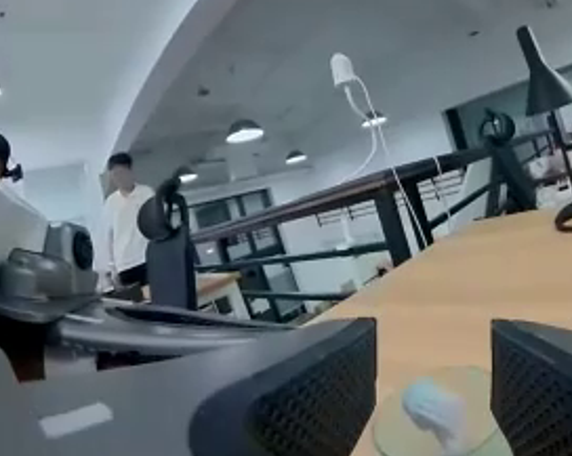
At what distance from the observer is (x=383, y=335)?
0.475 meters

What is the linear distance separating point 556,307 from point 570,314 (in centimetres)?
2.9

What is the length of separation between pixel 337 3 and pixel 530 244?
12.397ft

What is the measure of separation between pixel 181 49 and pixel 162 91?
62.2 centimetres

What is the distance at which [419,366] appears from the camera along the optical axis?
353 millimetres

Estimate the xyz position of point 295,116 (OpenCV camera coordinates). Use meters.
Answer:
(0.080, -1.824, 5.277)

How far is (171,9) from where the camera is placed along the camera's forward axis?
1.773 meters

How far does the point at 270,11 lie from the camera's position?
3215 millimetres

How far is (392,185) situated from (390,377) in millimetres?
677

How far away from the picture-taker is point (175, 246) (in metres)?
0.962

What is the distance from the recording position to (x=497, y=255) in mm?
562

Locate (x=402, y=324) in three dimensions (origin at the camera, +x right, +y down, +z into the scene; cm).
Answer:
(16.8, 15.6, 47.7)

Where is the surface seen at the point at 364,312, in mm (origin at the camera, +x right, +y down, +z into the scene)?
(136, 159, 592)

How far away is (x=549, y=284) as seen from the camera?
0.357 metres

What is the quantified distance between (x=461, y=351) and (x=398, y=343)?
10.2 centimetres

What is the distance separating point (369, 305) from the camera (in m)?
0.614

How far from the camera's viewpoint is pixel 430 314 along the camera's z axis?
0.468 meters
